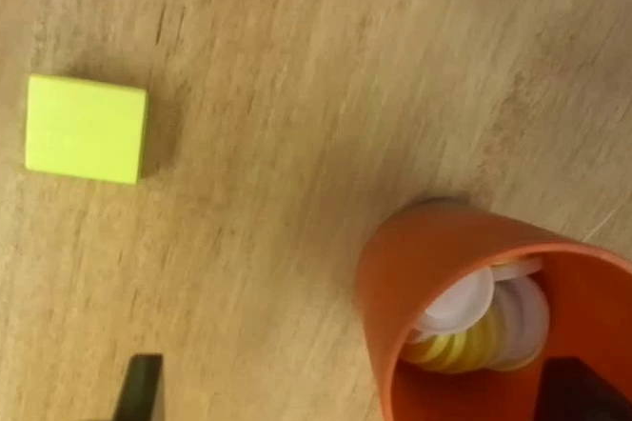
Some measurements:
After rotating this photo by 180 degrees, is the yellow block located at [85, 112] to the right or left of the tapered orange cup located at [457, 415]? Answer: right
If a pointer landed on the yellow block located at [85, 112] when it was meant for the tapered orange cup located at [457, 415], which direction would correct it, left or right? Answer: right
